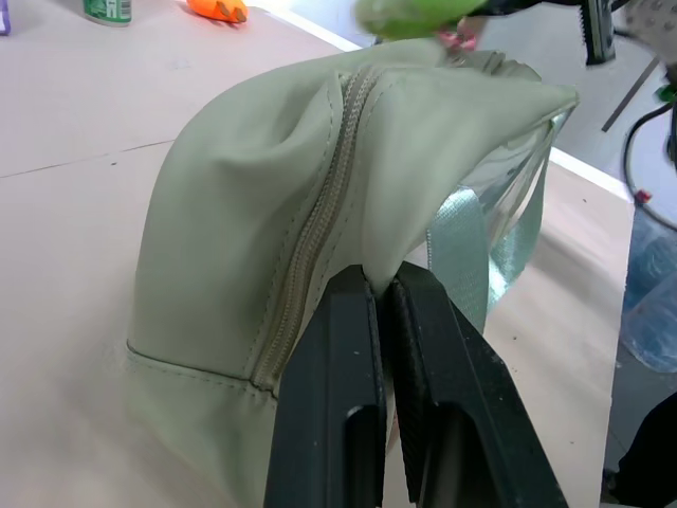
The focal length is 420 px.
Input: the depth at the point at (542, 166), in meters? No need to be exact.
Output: 0.19 meters
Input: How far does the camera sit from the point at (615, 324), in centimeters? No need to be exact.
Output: 35 centimeters
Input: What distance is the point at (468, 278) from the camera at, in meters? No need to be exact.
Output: 0.12 meters
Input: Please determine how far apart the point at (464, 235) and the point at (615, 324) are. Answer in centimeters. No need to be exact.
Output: 31 centimeters
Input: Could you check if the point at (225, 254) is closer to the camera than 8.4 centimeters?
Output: nope
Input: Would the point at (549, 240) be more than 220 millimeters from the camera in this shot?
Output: yep
